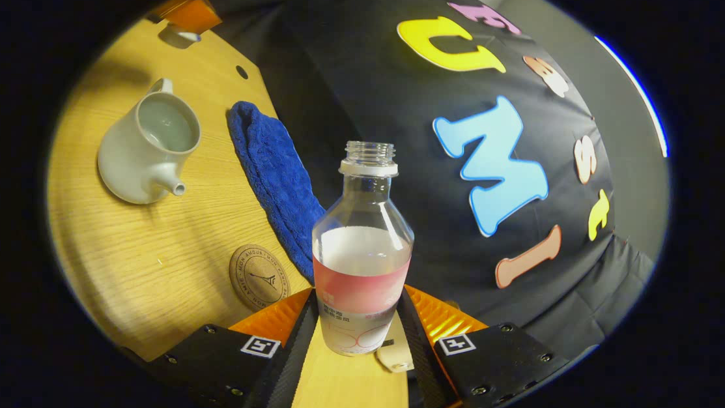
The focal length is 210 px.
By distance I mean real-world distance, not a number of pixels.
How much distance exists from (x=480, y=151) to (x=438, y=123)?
14.1 centimetres

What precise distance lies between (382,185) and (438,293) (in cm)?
55.0

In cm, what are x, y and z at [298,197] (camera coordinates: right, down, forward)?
(-10.0, -1.1, 31.3)

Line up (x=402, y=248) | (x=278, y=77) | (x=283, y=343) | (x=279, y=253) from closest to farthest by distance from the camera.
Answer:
1. (x=283, y=343)
2. (x=402, y=248)
3. (x=279, y=253)
4. (x=278, y=77)

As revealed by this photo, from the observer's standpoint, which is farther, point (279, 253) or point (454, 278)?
point (454, 278)

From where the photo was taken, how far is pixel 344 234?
99mm

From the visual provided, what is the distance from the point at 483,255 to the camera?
0.50 meters

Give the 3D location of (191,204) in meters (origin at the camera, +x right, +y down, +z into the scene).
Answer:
(-0.156, 0.002, 0.144)

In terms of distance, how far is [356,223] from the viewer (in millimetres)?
101

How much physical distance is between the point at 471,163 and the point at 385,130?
246mm

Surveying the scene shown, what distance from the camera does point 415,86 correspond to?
473mm

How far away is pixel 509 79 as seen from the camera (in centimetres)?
45.4

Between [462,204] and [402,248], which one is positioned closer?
[402,248]

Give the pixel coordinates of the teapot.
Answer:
(146, 148)

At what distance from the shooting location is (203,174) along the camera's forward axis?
0.18 meters

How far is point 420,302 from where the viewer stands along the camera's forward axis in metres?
0.11

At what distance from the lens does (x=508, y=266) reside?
1.624ft

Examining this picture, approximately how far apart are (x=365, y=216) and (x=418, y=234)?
17.20 inches

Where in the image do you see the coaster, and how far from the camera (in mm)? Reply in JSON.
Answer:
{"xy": [259, 277], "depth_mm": 177}
